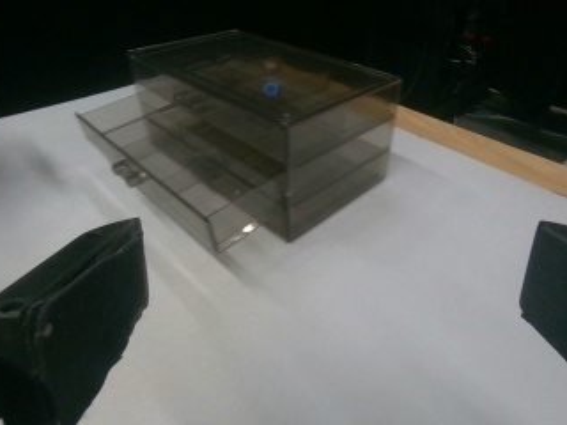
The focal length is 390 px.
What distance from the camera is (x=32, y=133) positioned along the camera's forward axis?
18.77 inches

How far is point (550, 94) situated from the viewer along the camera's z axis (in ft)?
4.78

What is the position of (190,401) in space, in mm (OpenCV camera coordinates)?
(-52, 107, 218)

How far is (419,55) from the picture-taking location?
1.67m

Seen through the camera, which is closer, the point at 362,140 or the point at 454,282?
the point at 454,282

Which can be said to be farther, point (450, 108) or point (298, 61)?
point (450, 108)

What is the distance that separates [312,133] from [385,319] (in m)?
0.14

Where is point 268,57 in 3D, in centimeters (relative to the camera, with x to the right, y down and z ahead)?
(-1.6, -16.5, 41.0)

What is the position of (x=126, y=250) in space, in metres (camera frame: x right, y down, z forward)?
(-0.032, 0.008, 0.079)

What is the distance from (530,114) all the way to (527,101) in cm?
5.3

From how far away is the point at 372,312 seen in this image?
0.26 m

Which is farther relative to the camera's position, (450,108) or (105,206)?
(450,108)

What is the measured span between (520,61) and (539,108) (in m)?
0.21

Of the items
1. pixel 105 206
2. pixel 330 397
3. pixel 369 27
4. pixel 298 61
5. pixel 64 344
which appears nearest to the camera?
pixel 64 344

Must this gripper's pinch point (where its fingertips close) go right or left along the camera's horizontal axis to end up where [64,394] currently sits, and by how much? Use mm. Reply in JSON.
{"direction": "left", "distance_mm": 47}

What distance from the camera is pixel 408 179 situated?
0.38 m

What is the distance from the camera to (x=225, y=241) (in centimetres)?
26.2

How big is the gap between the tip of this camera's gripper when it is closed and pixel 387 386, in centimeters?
15.1

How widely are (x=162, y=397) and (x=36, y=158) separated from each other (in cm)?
33.8

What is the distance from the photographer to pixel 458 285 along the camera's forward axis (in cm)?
27.5

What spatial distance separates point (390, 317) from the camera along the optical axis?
0.841ft

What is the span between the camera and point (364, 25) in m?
1.69

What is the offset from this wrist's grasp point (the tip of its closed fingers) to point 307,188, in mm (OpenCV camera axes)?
(7, -25, 184)

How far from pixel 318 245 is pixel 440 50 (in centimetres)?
159.9

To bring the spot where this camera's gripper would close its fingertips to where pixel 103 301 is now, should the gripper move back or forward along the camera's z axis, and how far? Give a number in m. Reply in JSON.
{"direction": "back", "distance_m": 0.040}

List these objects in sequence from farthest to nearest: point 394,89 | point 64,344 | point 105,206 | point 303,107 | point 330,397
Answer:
point 105,206 > point 394,89 > point 303,107 > point 330,397 > point 64,344

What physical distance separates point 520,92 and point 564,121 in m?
0.47
